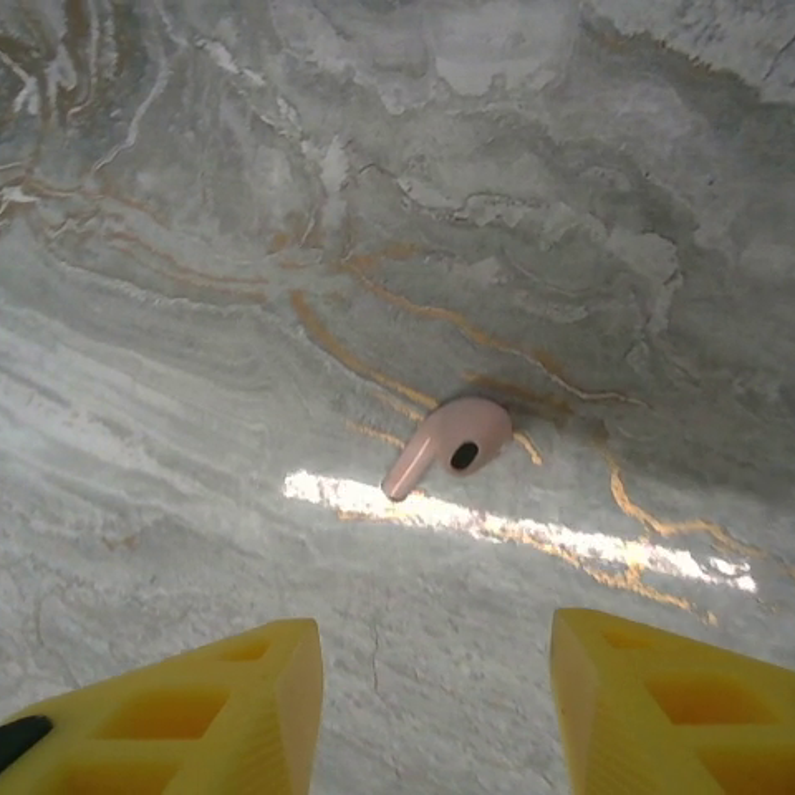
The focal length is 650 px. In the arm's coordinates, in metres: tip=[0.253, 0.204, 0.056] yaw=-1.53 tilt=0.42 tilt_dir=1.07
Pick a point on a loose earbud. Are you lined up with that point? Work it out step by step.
Loose earbud: at (449, 443)
Going straight down, the gripper lands at: (508, 526)
Offset right in the image ≈ -0.008 m
Offset up in the image ≈ 0.021 m
Image right, in the arm's axes = (cos(yaw), sin(yaw)) = (cos(-1.53), sin(-1.53)) = (0.041, -0.999)
Image up, in the arm's axes = (-sin(yaw), cos(yaw)) = (0.999, 0.041)
Move = offset right × image right + offset up × image up = -0.008 × (0.041, -0.999) + 0.021 × (0.999, 0.041) = (0.021, 0.009) m
New position = tip + move = (0.253, 0.204) + (0.021, 0.009) = (0.274, 0.213) m
Length of the move = √(0.021² + 0.009²) = 0.023 m
Lined up (within 0.02 m)? 0.023 ≥ 0.02, so no
